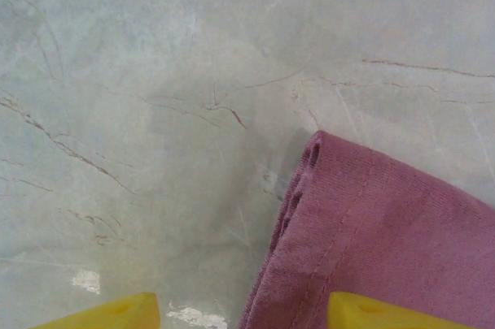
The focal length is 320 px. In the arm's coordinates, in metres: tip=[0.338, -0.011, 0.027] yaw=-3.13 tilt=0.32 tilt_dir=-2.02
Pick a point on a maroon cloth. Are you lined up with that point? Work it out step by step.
Maroon cloth: pixel (370, 227)
Spot straight below the gripper: (239, 297)
Gap right in the image: about 0.037 m
Gap up in the image: about 0.023 m
Image right, in the arm's axes = (cos(yaw), sin(yaw)) = (cos(-3.13), sin(-3.13)) = (-1.000, -0.012)
Image up, in the arm's axes = (-sin(yaw), cos(yaw)) = (0.012, -1.000)
Move = gap right * image right + gap up * image up = 0.037 * (-1.000, -0.012) + 0.023 * (0.012, -1.000) = (-0.037, -0.023) m
New position = tip + move = (0.338, -0.011) + (-0.037, -0.023) = (0.301, -0.034) m
Length of the move = sqrt((-0.037)^2 + (-0.023)^2) = 0.044 m
Lined up (within 0.02 m)? 0.044 >= 0.02, so no
